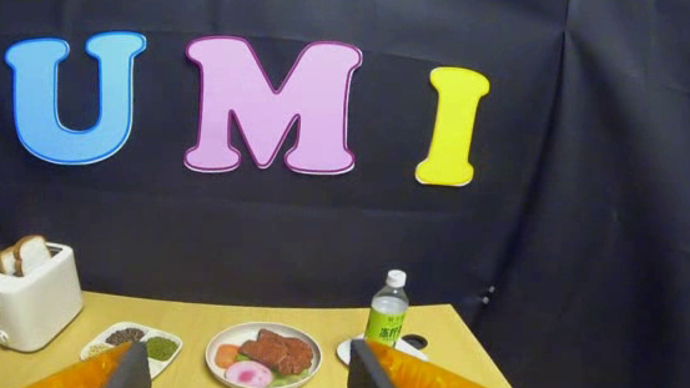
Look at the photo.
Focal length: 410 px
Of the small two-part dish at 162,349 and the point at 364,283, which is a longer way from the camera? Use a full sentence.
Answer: Between the small two-part dish at 162,349 and the point at 364,283, the object deeper in the scene is the point at 364,283.
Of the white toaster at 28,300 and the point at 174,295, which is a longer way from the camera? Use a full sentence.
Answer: Between the white toaster at 28,300 and the point at 174,295, the object deeper in the scene is the point at 174,295.
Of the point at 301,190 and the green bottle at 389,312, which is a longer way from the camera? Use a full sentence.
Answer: Between the point at 301,190 and the green bottle at 389,312, the object deeper in the scene is the point at 301,190.
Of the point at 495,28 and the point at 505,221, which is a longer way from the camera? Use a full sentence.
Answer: Between the point at 495,28 and the point at 505,221, the object deeper in the scene is the point at 505,221.
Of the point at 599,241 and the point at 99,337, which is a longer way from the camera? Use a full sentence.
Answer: Between the point at 599,241 and the point at 99,337, the object deeper in the scene is the point at 599,241.
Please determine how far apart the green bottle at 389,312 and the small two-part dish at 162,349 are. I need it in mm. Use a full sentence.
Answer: Between the green bottle at 389,312 and the small two-part dish at 162,349, the distance is 407 mm.
